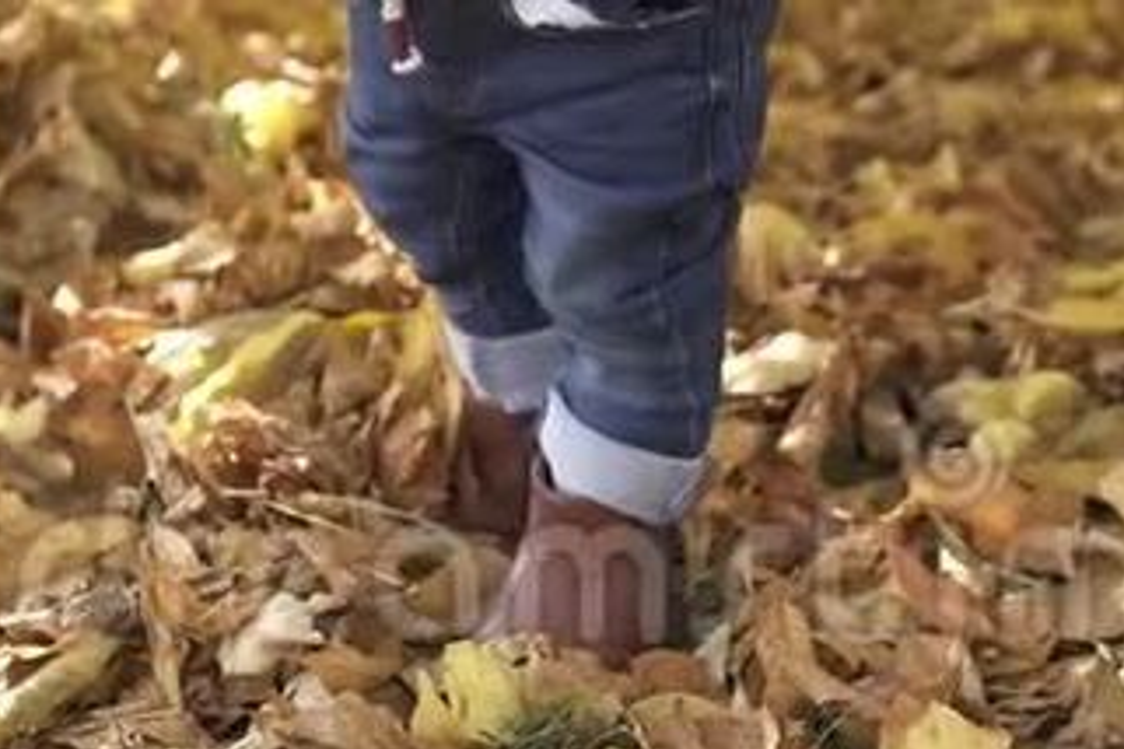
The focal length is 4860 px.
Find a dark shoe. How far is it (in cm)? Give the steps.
Pixel: (593, 579)
Opposite edges: (516, 551), (684, 617)
Span in pixels = sqrt((684 - 516)^2 + (617 - 551)^2) = 180 px
Actual span: about 9.2 cm
Depth = focal length * actual span / span in pixels = 4860 * 9.2 / 180 = 248.4 cm
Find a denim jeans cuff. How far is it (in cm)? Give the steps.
Pixel: (618, 470)
Opposite edges: (544, 435), (691, 502)
Span in pixels = sqrt((691 - 544)^2 + (502 - 435)^2) = 162 px
Actual span: about 8.2 cm
Depth = focal length * actual span / span in pixels = 4860 * 8.2 / 162 = 246.0 cm
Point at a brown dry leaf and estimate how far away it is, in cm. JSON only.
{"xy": [22, 705], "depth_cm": 243.7}
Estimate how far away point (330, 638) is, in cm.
249.4
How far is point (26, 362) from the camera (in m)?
2.80
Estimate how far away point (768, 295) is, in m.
2.87
